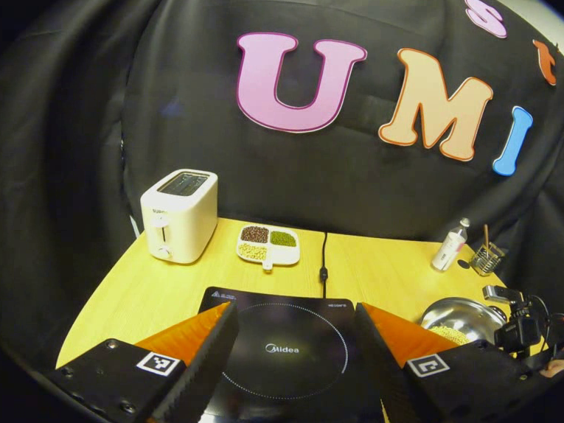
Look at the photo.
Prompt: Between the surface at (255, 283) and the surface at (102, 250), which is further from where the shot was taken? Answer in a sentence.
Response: From the camera's viewpoint, the farther of the surface at (102, 250) and the surface at (255, 283) is the surface at (102, 250).

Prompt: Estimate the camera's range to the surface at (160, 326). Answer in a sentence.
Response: The estimated depth of the surface at (160, 326) from the camera is 317 millimeters.

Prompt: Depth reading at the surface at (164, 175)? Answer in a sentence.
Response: The distance from the camera to the surface at (164, 175) is 626 millimeters.

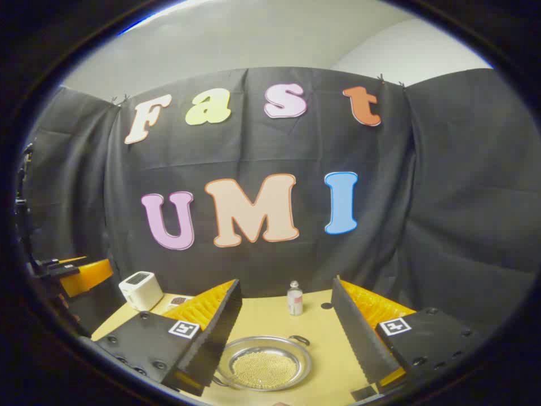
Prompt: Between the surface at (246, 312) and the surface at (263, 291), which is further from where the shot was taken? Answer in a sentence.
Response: From the camera's viewpoint, the farther of the surface at (263, 291) and the surface at (246, 312) is the surface at (263, 291).

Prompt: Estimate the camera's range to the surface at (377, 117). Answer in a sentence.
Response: The estimated depth of the surface at (377, 117) from the camera is 715 millimeters.

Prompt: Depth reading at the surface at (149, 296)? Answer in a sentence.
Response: The distance from the camera to the surface at (149, 296) is 612 millimeters.

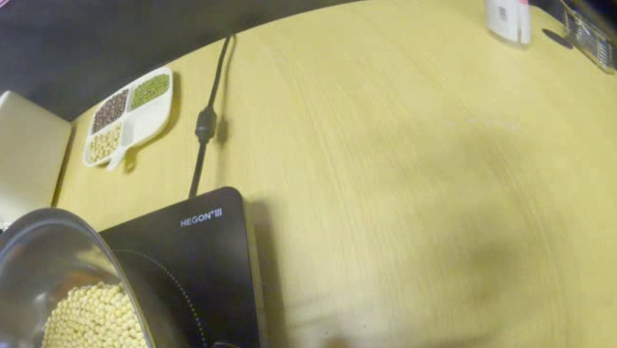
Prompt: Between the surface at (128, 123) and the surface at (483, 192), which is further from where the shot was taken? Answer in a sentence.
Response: From the camera's viewpoint, the farther of the surface at (483, 192) and the surface at (128, 123) is the surface at (128, 123).

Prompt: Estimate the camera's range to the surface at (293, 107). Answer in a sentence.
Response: The estimated depth of the surface at (293, 107) from the camera is 315 millimeters.

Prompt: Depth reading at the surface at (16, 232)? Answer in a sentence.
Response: The distance from the camera to the surface at (16, 232) is 160 millimeters.

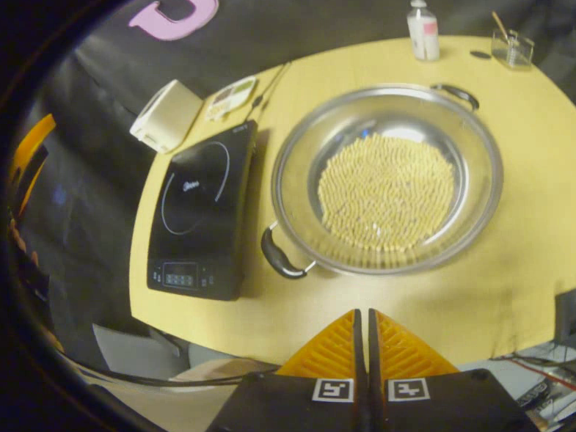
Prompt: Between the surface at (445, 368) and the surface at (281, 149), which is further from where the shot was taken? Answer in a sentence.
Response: From the camera's viewpoint, the farther of the surface at (281, 149) and the surface at (445, 368) is the surface at (281, 149).

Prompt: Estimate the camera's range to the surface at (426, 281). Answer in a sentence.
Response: The estimated depth of the surface at (426, 281) from the camera is 228 millimeters.

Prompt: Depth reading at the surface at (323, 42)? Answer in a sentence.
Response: The distance from the camera to the surface at (323, 42) is 487 millimeters.

